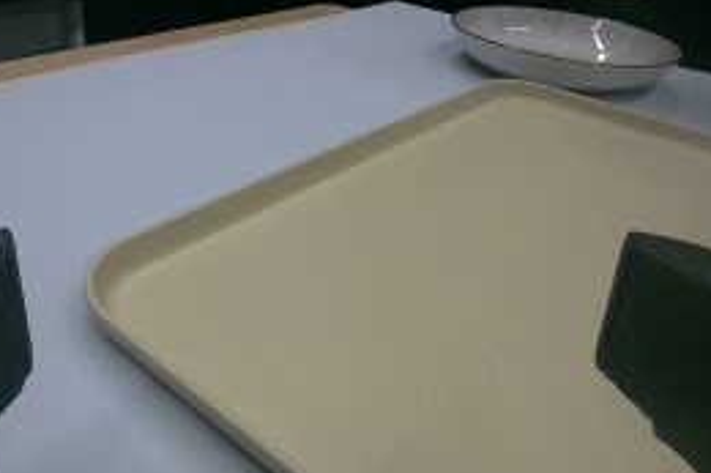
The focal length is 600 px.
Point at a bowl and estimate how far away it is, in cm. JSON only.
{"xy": [616, 47], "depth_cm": 50.5}
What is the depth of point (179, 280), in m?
0.236
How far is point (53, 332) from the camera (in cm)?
21.3
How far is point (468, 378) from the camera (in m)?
0.203
